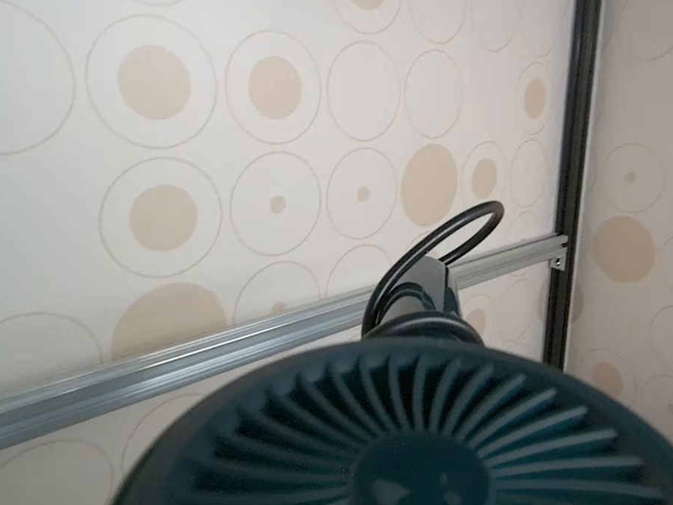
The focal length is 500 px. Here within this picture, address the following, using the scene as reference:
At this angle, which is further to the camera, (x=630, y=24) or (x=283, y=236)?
(x=630, y=24)

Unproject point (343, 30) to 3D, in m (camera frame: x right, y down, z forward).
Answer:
(0.010, -0.229, 0.536)

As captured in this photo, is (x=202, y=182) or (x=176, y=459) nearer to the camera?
(x=176, y=459)

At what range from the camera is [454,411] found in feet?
0.24

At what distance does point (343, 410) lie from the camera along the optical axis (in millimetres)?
78

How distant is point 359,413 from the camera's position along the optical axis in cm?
7.6

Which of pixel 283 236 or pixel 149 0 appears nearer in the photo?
pixel 149 0

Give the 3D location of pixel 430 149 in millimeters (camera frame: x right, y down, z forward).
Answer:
(128, -130, 646)

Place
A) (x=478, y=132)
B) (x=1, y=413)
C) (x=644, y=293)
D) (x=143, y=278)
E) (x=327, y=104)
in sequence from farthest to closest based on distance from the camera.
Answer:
(x=644, y=293), (x=478, y=132), (x=327, y=104), (x=143, y=278), (x=1, y=413)

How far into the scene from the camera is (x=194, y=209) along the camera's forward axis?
49.6cm

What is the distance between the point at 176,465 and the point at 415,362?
37mm

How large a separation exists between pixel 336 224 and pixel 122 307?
0.23m

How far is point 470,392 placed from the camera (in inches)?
2.98

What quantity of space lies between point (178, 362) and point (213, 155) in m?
0.18

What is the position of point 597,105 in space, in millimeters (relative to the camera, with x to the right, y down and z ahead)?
(440, -232, 773)

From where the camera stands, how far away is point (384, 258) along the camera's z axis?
0.64 meters

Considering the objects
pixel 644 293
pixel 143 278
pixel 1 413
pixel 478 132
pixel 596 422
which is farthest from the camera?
pixel 644 293

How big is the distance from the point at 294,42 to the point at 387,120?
144mm

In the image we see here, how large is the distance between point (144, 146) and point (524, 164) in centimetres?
56.1

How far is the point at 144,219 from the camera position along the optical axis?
0.47m

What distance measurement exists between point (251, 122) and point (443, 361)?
0.46 meters

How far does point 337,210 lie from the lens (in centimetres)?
58.7

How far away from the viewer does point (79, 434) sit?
0.49 metres
